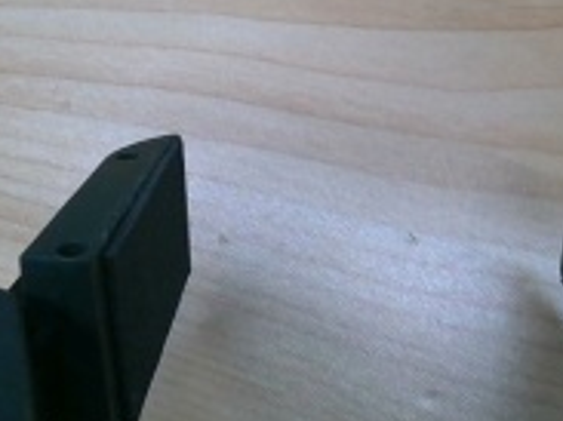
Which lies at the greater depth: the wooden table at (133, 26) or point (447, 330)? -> wooden table at (133, 26)
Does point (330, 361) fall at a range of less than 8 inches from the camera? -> Yes.
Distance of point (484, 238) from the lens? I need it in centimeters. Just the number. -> 11.6
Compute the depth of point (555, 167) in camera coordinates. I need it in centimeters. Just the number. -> 12.1
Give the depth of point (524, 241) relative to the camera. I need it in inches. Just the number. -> 4.5
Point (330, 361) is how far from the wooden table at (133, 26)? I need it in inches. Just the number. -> 3.3
